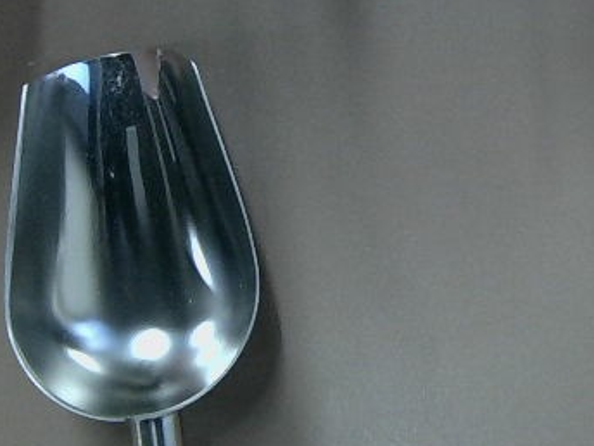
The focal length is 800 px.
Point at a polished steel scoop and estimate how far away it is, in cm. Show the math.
Position in the image: (133, 267)
Opposite edges: (12, 342), (246, 342)
Span in pixels = 246 - 12 = 234 px
Physical span: about 8.9 cm
Depth = focal length * physical span / span in pixels = 800 * 8.9 / 234 = 30.4 cm
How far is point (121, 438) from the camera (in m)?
0.350
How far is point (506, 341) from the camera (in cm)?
34.9
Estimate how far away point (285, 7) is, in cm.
33.9
